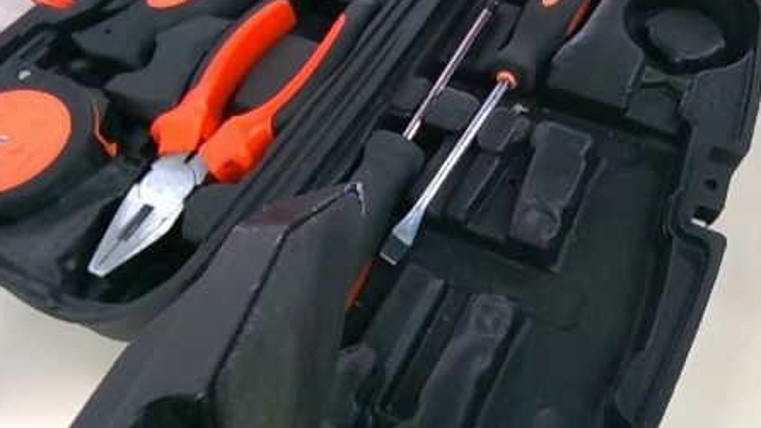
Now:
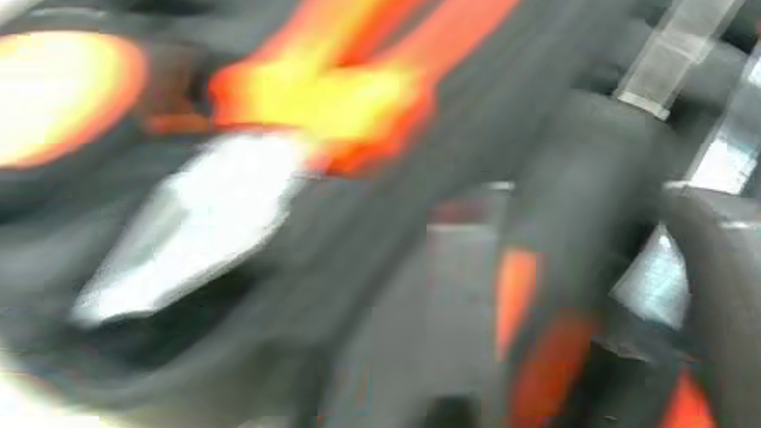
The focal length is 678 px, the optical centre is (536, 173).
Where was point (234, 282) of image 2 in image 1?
[172, 250]
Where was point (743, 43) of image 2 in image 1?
[480, 88]
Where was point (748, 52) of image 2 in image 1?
[484, 97]
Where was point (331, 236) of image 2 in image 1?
[228, 219]
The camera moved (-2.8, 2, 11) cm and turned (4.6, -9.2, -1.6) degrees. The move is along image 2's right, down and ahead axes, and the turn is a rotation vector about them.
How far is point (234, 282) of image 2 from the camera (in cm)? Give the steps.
Match in image 1: (172, 250)
Lens distortion: small
Corrected for the turn = (172, 250) rotated by (-4.6, 9.2, 1.6) degrees = (296, 290)
Disparity in x = 296 - 234 = 62 px
Pixels from centre = 296 - 536 = -240 px
Depth = (focal length * move right - pixels from centre * move ahead) / disparity = (678 * (-2.8) - (-240) * 11) / 62 = (-1898.4 - (-2640)) / 62 = 741.6 / 62 = 12.0 cm
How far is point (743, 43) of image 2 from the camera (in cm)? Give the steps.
Match in image 1: (480, 88)
Lens distortion: small
Corrected for the turn = (480, 88) rotated by (-4.6, 9.2, 1.6) degrees = (591, 143)
Disparity in x = 591 - 743 = -152 px
Pixels from centre = 591 - 536 = 55 px
Depth = (focal length * move right - pixels from centre * move ahead) / disparity = (678 * (-2.8) - 55 * 11) / (-152) = (-1898.4 - 605) / (-152) = -2503.4 / (-152) = 16.5 cm
